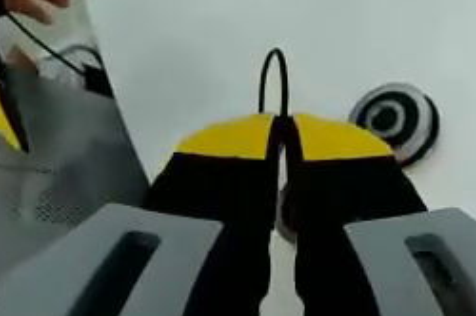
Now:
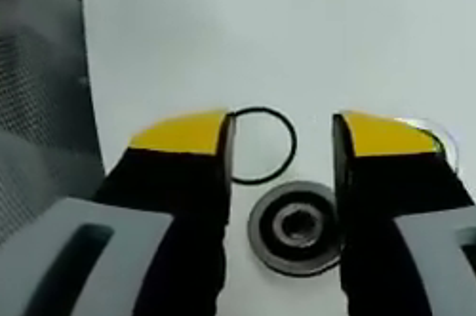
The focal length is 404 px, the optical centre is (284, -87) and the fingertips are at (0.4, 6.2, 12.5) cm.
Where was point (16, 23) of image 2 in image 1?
[75, 140]
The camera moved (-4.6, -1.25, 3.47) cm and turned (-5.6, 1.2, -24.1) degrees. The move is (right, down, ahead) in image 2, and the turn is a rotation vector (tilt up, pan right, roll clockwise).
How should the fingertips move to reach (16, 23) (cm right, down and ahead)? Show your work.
Match in image 1: (75, 140)
Lens distortion: too large to triangulate
Depth by eye ≈ 22.2 cm
Right of the camera ≈ -18.1 cm
Down from the camera ≈ 7.5 cm
From the fingertips = (right, down, depth) - fingertips = (-18.1, 7.5, 22.2) - (0.4, 6.2, 12.5) = (-18.5, 1.3, 9.7) cm
Would the fingertips close on that exact spot? no
